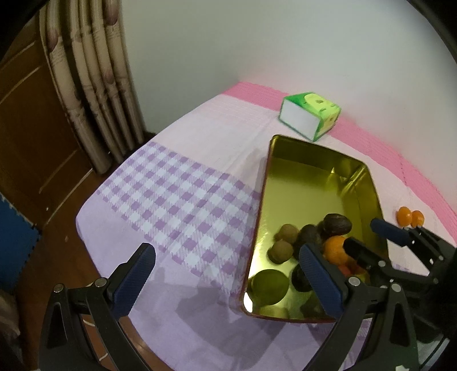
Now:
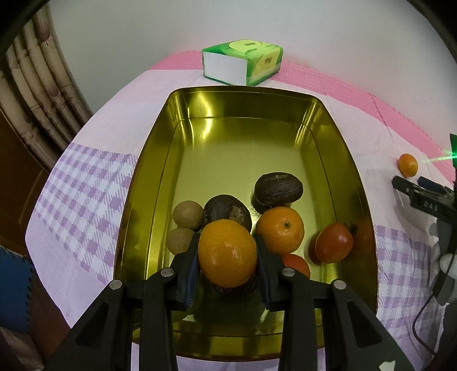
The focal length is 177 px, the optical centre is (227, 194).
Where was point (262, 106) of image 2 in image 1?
[328, 162]
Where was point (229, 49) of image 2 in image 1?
[306, 103]
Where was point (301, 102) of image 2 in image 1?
[355, 164]
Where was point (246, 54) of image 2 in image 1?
[319, 113]
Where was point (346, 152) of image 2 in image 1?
[378, 207]
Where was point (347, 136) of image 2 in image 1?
[377, 192]
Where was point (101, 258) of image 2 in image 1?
[199, 254]
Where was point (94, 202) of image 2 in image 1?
[190, 205]
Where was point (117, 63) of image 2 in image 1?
[182, 73]
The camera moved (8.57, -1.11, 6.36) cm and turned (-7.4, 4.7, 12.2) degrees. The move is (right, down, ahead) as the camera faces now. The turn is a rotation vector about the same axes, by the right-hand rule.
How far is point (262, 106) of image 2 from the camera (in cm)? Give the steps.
In image 1: (328, 162)
Lens distortion: too large to triangulate
Depth by eye ~ 18.9 cm
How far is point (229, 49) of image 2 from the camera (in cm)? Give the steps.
In image 1: (306, 103)
Lens distortion: too large to triangulate
Depth by eye ~ 21.0 cm
